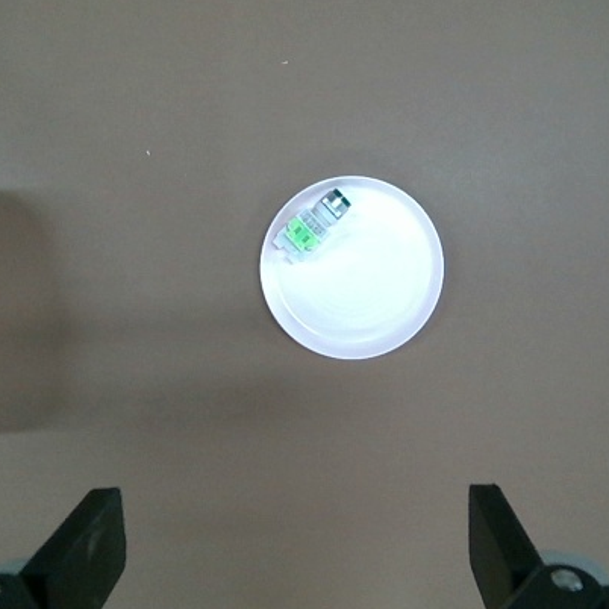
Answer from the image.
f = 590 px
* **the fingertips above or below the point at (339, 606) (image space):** above
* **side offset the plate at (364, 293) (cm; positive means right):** 4
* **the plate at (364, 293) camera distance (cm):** 61
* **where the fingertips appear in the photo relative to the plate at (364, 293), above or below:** below
